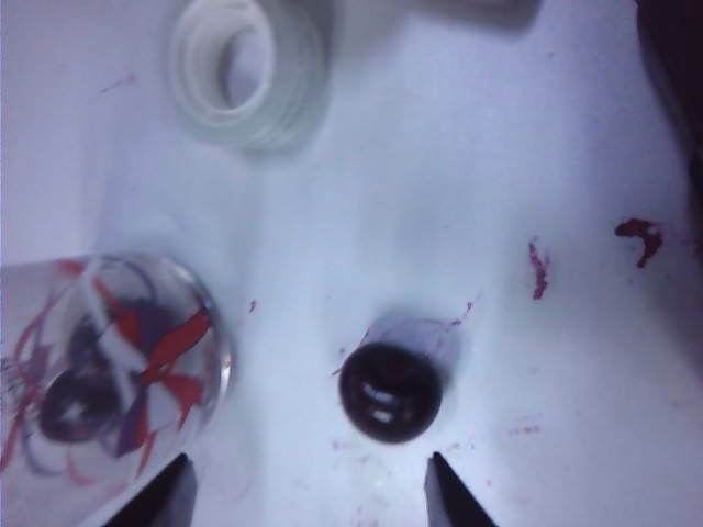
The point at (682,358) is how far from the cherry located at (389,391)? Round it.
Straight-line distance, the cherry located at (389,391) to the point at (682,358): 7cm.

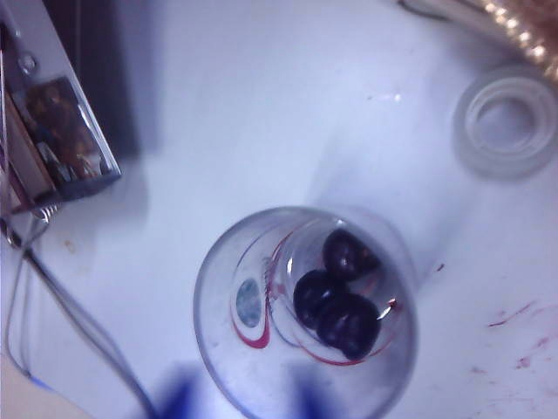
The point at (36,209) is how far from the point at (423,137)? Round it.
Straight-line distance, the point at (423,137) to the point at (36,209): 22cm.

